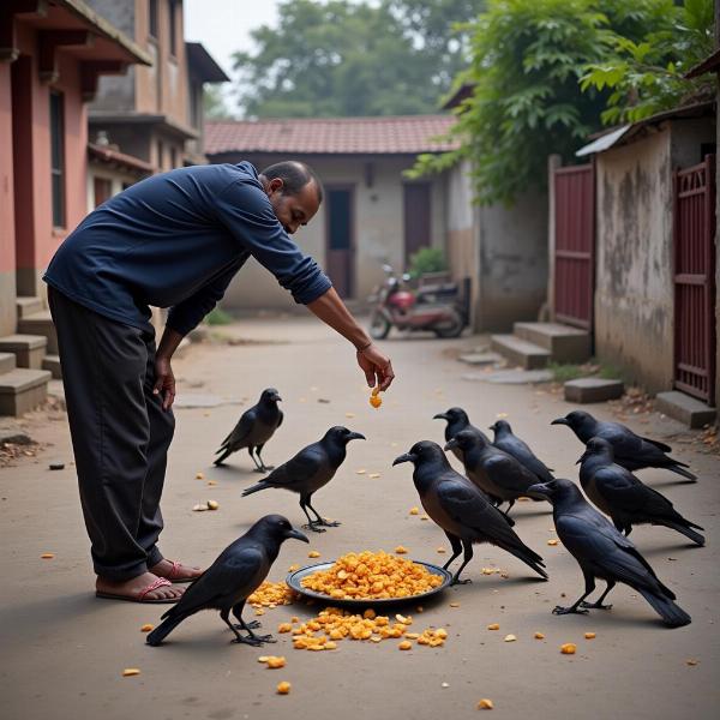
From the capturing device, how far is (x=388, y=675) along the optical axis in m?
4.06

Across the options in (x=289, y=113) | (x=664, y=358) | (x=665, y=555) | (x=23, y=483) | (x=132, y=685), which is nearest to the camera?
(x=132, y=685)

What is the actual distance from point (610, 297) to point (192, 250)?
29.9ft

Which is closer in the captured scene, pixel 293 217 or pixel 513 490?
pixel 293 217

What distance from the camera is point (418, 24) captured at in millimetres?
43344

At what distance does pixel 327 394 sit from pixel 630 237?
12.6 feet

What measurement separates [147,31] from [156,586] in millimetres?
16950

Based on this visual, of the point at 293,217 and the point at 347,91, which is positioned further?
the point at 347,91

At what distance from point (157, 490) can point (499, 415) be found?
20.2ft

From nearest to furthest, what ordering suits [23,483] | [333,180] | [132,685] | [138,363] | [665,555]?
1. [132,685]
2. [138,363]
3. [665,555]
4. [23,483]
5. [333,180]

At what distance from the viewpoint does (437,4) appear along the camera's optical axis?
138ft

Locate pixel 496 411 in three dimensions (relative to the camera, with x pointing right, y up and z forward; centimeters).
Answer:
(138, -52, 1125)

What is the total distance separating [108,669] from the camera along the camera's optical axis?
4.13m

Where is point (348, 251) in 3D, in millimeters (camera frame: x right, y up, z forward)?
(-288, 2745, 28094)

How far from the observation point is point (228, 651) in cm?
435

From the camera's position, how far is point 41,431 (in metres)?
9.75

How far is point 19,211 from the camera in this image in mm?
13258

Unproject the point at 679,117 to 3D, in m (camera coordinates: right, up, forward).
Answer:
(2.99, 2.27, 10.38)

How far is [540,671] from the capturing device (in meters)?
4.10

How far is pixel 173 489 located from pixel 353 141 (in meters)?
21.2

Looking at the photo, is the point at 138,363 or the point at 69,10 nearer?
the point at 138,363

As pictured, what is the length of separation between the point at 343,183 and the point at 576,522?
928 inches

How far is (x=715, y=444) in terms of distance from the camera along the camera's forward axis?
8.70 meters
